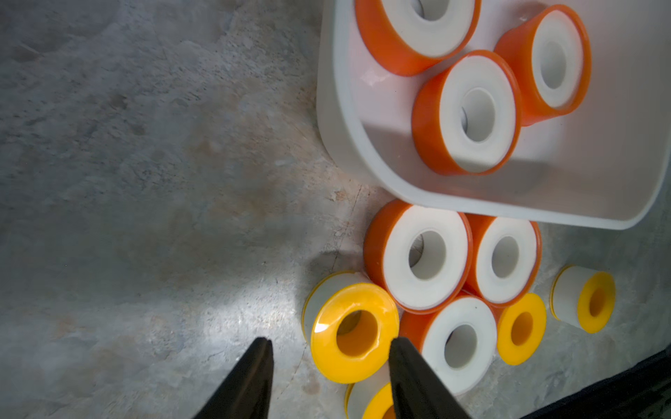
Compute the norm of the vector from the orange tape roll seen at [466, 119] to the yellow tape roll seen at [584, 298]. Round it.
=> 0.20 metres
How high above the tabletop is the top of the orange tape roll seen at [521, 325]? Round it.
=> 0.04 metres
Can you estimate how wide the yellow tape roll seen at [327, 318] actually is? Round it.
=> 0.06 metres
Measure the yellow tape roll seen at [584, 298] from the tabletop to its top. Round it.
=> 0.04 metres
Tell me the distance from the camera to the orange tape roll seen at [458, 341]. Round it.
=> 0.18 metres
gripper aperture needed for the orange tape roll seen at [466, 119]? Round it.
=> 0.08 metres
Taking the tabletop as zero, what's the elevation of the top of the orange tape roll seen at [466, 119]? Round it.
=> 0.03 metres
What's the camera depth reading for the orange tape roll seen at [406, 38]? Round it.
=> 0.13 metres
